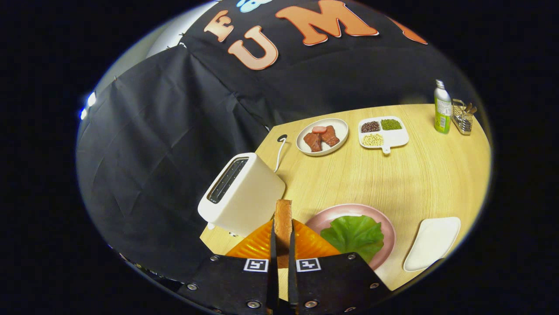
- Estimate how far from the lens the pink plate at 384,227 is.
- Roughly 7.4 inches
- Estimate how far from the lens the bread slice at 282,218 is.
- Roughly 5.0 inches
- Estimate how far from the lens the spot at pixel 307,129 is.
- Roughly 22.5 inches
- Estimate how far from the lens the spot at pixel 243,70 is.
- Roughly 27.9 inches
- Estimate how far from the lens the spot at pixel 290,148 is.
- Roughly 22.7 inches
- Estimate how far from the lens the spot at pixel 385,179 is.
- Roughly 10.9 inches
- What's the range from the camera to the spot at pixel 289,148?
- Roughly 22.8 inches
